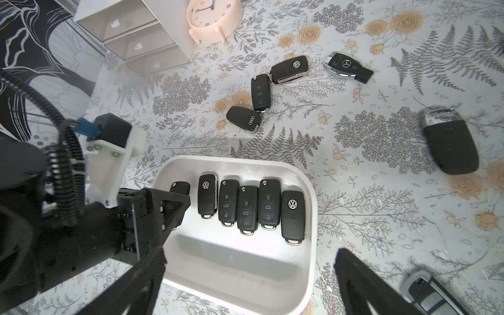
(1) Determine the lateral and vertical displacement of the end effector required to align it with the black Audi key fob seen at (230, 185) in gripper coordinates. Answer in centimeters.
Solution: Move 3.4 centimeters left and 8.0 centimeters down.
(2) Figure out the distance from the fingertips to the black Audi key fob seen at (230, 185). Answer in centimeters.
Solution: About 19.9 centimeters straight-line.
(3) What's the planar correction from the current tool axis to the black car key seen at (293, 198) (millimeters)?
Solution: Go 61 millimeters right and 75 millimeters down.
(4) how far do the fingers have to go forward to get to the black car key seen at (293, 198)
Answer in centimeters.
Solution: I'd say 14.1 centimeters.
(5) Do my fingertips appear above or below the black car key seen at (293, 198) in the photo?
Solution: The fingertips appear below the black car key seen at (293, 198) in the photo.
